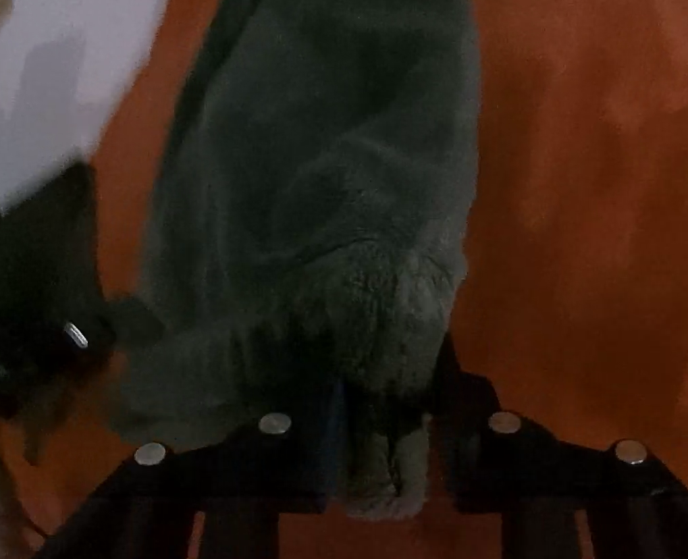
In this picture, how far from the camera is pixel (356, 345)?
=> About 12.3 cm
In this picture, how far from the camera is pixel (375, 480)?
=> About 11.1 cm
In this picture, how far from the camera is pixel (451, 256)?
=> About 12.3 cm
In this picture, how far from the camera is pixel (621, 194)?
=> About 10.3 cm
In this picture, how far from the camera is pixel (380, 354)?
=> About 12.0 cm
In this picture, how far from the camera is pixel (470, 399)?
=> About 10.3 cm
